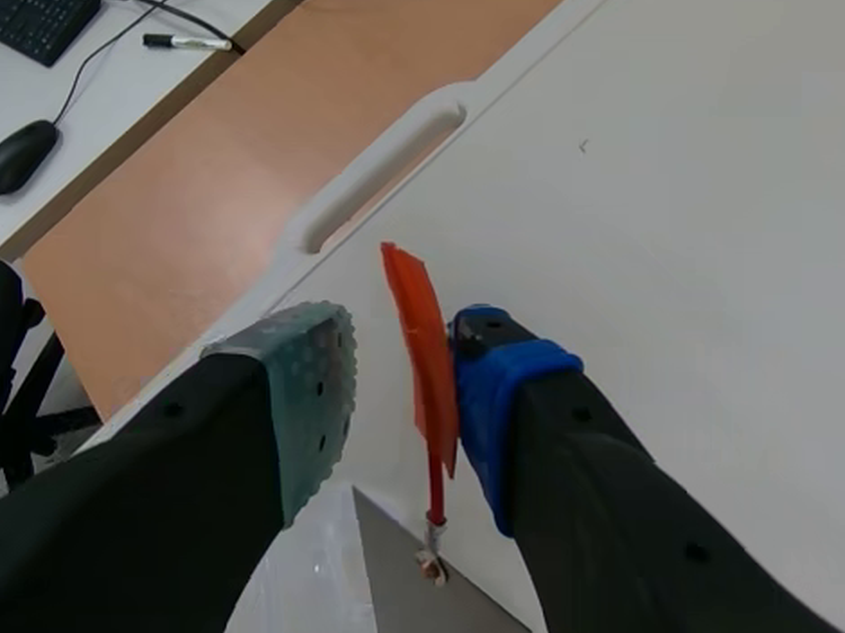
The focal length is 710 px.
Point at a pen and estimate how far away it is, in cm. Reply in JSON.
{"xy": [155, 40], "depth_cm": 82.5}
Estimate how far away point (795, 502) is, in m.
0.234
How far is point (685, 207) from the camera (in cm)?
28.9
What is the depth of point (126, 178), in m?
0.765
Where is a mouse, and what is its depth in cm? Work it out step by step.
Pixel: (11, 164)
Edges: (3, 141), (34, 171)
Size in the image = √((34 − 3)² + (171 − 141)²) = 43 px
Actual size ≈ 4.9 cm
Distance from the camera = focal length × actual size ÷ size in the image = 710 × 4.9 ÷ 43 = 80.9 cm
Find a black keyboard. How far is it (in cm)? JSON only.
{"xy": [31, 11], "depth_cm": 93.7}
